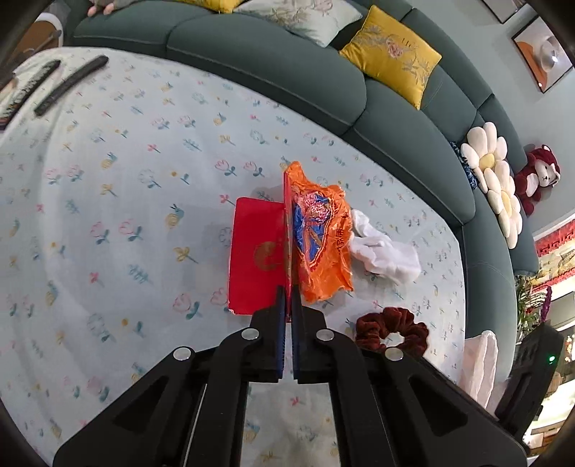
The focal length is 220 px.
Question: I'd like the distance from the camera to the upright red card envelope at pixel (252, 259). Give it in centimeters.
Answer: 15 cm.

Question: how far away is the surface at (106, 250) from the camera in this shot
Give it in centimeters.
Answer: 13 cm.

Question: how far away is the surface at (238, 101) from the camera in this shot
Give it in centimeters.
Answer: 26 cm.

